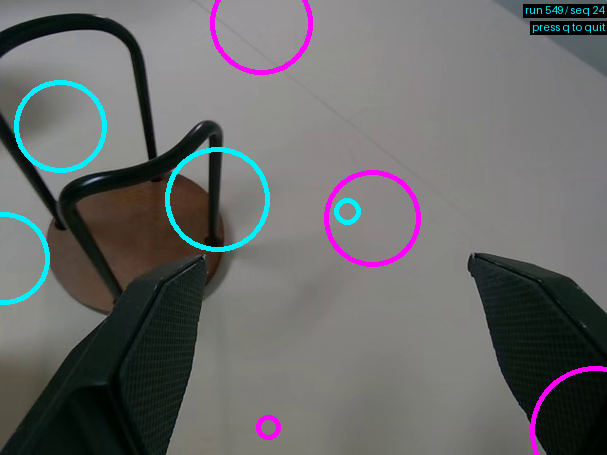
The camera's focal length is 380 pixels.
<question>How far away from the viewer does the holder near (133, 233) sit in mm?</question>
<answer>I'd estimate 248 mm.</answer>
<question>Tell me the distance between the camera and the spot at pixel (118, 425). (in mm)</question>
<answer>The camera is 58 mm from the spot at pixel (118, 425).</answer>
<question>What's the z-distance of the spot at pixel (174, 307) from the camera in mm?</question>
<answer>The depth is 78 mm.</answer>
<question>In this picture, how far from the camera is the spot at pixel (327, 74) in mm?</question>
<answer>Roughly 392 mm from the viewpoint.</answer>
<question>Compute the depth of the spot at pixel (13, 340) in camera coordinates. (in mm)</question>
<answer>Looks like 210 mm.</answer>
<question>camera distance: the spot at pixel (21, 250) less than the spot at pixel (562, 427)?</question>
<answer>No</answer>
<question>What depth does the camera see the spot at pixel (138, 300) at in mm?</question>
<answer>About 71 mm.</answer>
